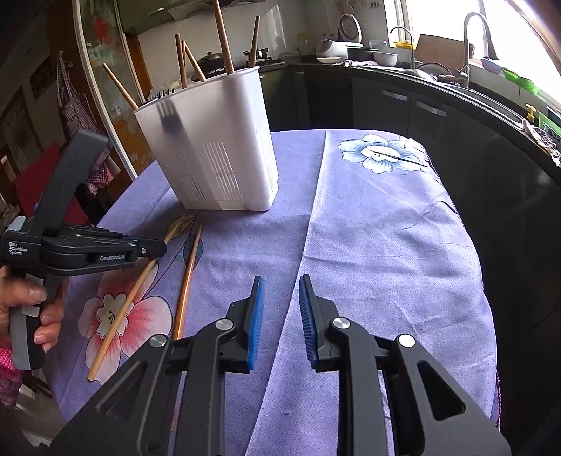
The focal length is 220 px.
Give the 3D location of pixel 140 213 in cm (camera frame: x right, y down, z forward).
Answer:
(-23.4, -3.0, 31.3)

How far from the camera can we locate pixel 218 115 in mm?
168

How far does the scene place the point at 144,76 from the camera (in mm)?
1381

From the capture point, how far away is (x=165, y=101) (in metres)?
0.160

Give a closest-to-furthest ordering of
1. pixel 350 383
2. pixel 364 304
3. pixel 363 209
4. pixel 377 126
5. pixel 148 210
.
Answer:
pixel 350 383 → pixel 364 304 → pixel 363 209 → pixel 148 210 → pixel 377 126

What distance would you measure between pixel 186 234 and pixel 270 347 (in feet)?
0.570

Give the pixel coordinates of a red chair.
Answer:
(35, 175)

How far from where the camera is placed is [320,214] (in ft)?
0.773

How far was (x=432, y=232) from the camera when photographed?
190mm

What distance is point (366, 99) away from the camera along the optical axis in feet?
2.605

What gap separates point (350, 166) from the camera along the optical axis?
0.294 m

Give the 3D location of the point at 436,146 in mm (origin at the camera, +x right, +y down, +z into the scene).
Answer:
(525, -284, 539)

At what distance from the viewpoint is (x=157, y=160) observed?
0.227m

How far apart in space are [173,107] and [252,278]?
0.183 metres

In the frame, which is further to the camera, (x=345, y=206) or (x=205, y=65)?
(x=205, y=65)

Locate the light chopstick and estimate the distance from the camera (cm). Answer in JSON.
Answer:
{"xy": [119, 319], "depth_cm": 17.8}

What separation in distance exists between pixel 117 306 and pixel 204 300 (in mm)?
126

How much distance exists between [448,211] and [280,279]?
0.713 ft

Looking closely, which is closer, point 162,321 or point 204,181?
point 162,321
